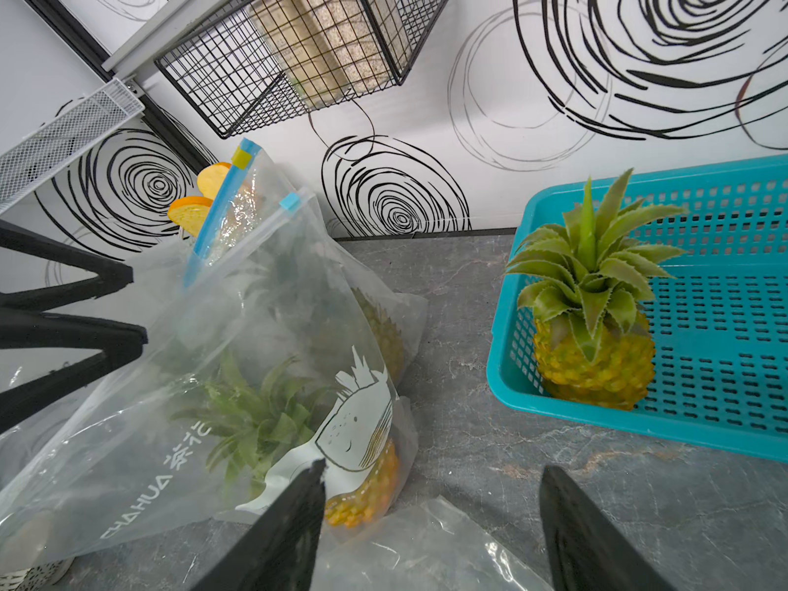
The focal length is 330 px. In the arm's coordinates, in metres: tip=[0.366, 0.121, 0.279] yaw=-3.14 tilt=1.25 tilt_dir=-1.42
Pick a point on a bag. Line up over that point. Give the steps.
Bag: at (242, 429)
Where the gripper would land: (563, 577)
Error right in the image ≈ -0.183 m
Error up in the image ≈ 0.067 m
Image right, in the arm's axes = (cos(yaw), sin(yaw)) = (cos(-3.14), sin(-3.14)) = (-1.000, -0.002)
Image up, in the arm's axes = (-sin(yaw), cos(yaw)) = (0.002, -1.000)
Move = error right × image right + error up × image up = -0.183 × (-1.000, -0.002) + 0.067 × (0.002, -1.000) = (0.183, -0.067) m
Goal = tip + move = (0.366, 0.121) + (0.183, -0.067) = (0.549, 0.054) m
Distance to move = √(0.183² + (-0.067)²) = 0.195 m
Already lined up (within 0.02 m)? 0.195 ≥ 0.02, so no
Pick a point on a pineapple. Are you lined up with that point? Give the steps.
Pineapple: at (594, 372)
Where the gripper would land: (563, 577)
Error right in the image ≈ 0.065 m
Error up in the image ≈ 0.110 m
Image right, in the arm's axes = (cos(yaw), sin(yaw)) = (cos(-3.14), sin(-3.14)) = (-1.000, -0.002)
Image up, in the arm's axes = (-sin(yaw), cos(yaw)) = (0.002, -1.000)
Move = error right × image right + error up × image up = 0.065 × (-1.000, -0.002) + 0.110 × (0.002, -1.000) = (-0.065, -0.110) m
Goal = tip + move = (0.366, 0.121) + (-0.065, -0.110) = (0.301, 0.011) m
Distance to move = √((-0.065)² + (-0.110)²) = 0.128 m
Lined up (within 0.02 m)? 0.128 ≥ 0.02, so no
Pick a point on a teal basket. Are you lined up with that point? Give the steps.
Teal basket: at (781, 321)
Where the gripper would land: (563, 577)
Error right in the image ≈ 0.247 m
Error up in the image ≈ 0.174 m
Image right, in the arm's axes = (cos(yaw), sin(yaw)) = (cos(-3.14), sin(-3.14)) = (-1.000, -0.002)
Image up, in the arm's axes = (-sin(yaw), cos(yaw)) = (0.002, -1.000)
Move = error right × image right + error up × image up = 0.247 × (-1.000, -0.002) + 0.174 × (0.002, -1.000) = (-0.247, -0.174) m
Goal = tip + move = (0.366, 0.121) + (-0.247, -0.174) = (0.119, -0.053) m
Distance to move = √((-0.247)² + (-0.174)²) = 0.302 m
Lined up (within 0.02 m)? 0.302 ≥ 0.02, so no
